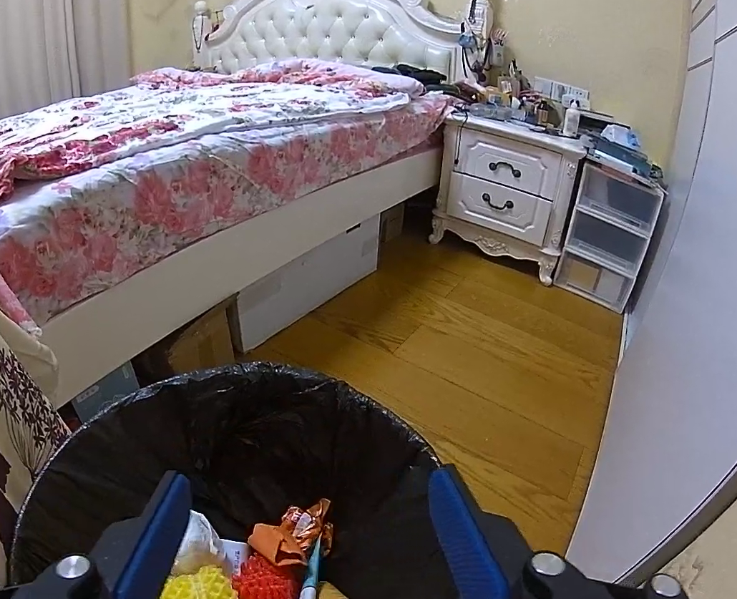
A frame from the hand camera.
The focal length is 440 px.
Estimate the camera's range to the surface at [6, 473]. Approximately 20.6 centimeters
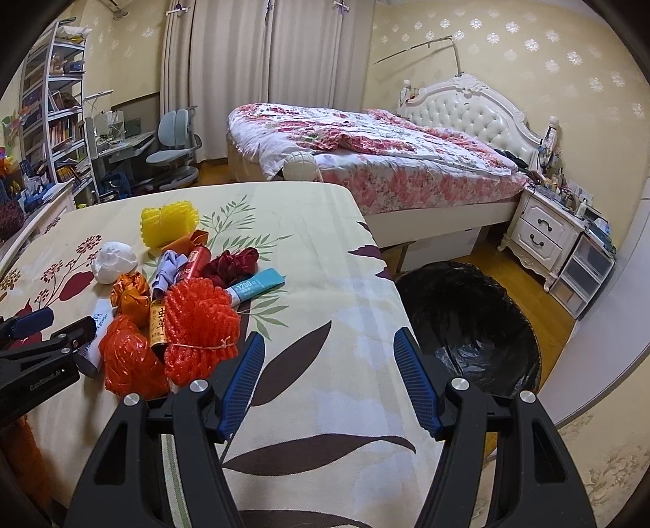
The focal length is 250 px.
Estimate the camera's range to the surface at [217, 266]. Approximately 21.2 centimeters
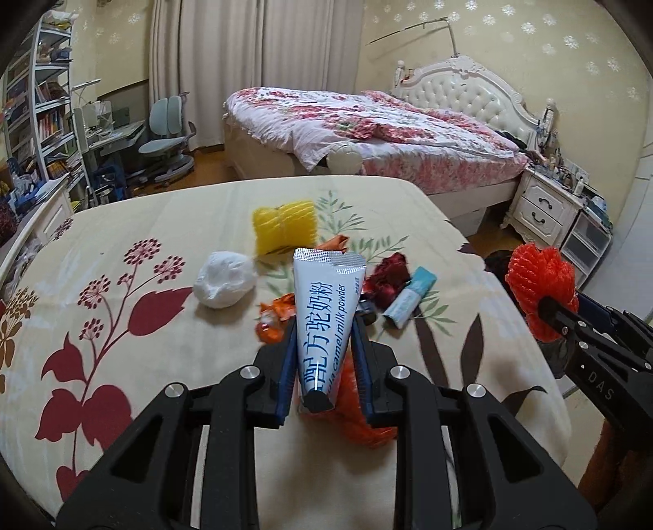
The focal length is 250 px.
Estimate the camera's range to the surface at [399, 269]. Approximately 23.1 centimeters
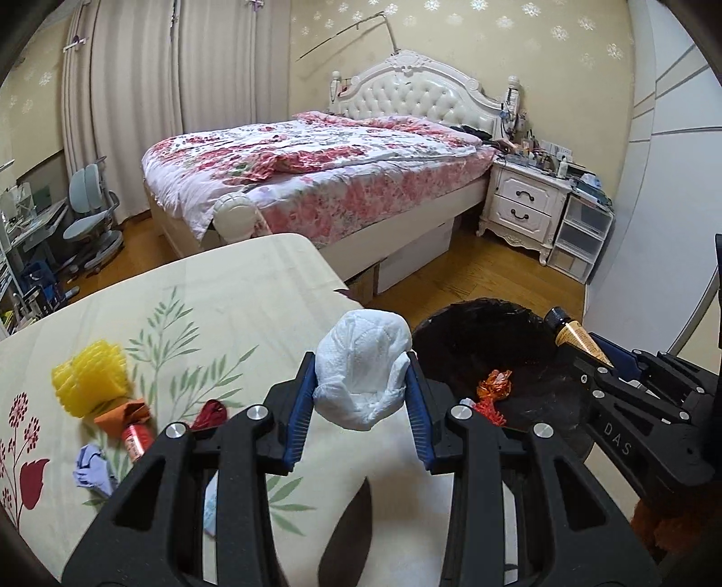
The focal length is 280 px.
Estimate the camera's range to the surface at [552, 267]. Approximately 152.1 centimeters
